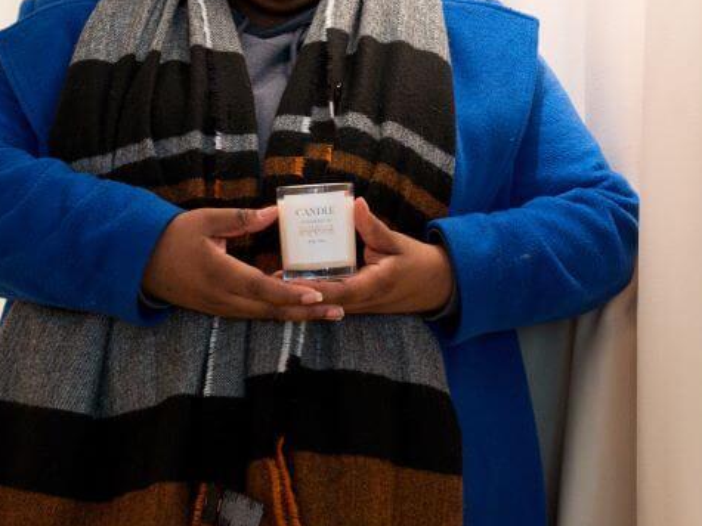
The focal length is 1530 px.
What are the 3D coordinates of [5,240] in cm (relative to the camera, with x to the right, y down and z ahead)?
(-34, -2, 153)

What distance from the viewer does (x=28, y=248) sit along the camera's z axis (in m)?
1.51

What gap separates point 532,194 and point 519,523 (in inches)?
14.3

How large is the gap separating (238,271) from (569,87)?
0.56m

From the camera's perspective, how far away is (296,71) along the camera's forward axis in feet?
5.33

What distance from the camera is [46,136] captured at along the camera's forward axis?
5.54ft

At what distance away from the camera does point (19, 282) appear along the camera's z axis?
1536 mm

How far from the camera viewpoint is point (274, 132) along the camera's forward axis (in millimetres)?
1587

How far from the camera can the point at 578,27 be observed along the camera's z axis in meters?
1.83

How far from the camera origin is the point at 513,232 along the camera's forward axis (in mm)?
1560

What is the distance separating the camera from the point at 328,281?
1426 millimetres

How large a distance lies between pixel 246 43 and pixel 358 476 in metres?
0.53

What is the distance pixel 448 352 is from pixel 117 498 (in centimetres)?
39

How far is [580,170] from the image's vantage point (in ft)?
5.46

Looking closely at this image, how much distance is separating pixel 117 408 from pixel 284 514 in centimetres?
21

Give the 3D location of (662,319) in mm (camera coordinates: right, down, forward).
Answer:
(332, 61, 1620)

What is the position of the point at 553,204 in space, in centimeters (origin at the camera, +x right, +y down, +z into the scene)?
(21, -6, 161)

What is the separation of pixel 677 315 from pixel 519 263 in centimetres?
19
